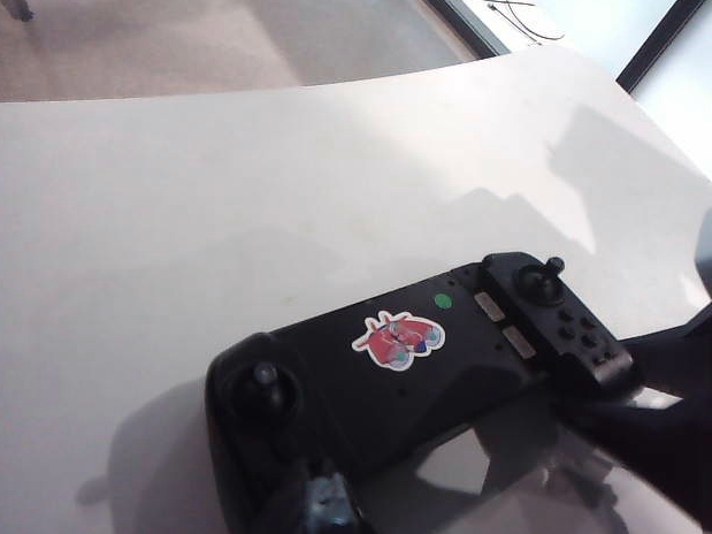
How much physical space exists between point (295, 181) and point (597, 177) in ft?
0.87

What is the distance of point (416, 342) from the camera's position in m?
0.26

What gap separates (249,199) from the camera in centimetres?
32.8

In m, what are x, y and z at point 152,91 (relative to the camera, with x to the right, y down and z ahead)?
(-0.532, -0.459, 1.382)

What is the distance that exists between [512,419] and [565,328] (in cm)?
5.9

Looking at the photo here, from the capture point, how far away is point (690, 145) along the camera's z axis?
1.27 m

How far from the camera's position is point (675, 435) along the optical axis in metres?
0.23

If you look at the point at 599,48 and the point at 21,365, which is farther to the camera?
the point at 599,48

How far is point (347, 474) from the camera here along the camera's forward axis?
211 millimetres

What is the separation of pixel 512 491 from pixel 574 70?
0.44 m

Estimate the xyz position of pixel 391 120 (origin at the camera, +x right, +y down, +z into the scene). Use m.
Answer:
(0.028, -0.116, 0.414)

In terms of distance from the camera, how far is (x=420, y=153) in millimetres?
400

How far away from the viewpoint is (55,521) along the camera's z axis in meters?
0.21

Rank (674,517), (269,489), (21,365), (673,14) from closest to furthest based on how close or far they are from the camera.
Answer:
(269,489)
(21,365)
(674,517)
(673,14)

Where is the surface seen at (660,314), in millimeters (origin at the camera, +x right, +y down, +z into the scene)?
(217, 34, 371)

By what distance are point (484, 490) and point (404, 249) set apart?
151 mm

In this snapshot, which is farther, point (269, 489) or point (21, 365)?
point (21, 365)

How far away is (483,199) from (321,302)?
0.16 metres

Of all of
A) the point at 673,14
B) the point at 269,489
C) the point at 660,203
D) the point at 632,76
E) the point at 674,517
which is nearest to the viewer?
the point at 269,489

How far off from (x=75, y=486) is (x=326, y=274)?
6.35 inches

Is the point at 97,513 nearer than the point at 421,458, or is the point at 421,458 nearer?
the point at 97,513

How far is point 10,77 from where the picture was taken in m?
1.28

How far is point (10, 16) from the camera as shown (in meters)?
1.40
